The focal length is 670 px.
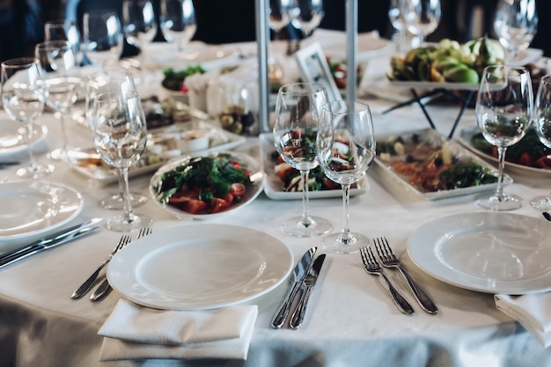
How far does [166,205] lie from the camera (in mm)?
1489

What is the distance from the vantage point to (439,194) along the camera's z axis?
1494 millimetres

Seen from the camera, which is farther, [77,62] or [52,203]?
[77,62]

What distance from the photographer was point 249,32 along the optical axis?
432 cm

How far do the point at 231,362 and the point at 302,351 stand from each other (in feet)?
0.38

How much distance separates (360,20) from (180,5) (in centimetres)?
249

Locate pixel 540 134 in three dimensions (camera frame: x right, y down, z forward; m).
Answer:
(0.55, -0.10, 1.40)

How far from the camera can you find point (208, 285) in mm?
1161

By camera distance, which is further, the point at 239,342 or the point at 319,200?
the point at 319,200

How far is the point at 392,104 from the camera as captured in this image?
2275 millimetres

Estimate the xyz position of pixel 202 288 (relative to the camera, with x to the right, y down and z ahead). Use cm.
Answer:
(-13, 18, 115)

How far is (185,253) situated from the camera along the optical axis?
1281 mm

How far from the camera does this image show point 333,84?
7.04 ft

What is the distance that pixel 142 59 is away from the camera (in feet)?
8.85

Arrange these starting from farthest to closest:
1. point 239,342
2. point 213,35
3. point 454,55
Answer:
point 213,35
point 454,55
point 239,342

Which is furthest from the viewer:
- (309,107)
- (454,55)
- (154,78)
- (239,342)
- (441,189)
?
(154,78)

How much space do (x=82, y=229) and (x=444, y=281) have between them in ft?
2.46

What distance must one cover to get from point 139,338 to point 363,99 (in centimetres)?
154

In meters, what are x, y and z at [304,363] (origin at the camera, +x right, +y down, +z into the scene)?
(0.04, 0.27, 1.02)

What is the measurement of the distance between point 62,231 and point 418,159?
89cm

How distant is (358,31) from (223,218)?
3.76m

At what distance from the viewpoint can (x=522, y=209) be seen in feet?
4.75

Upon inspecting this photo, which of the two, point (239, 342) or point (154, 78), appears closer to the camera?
point (239, 342)
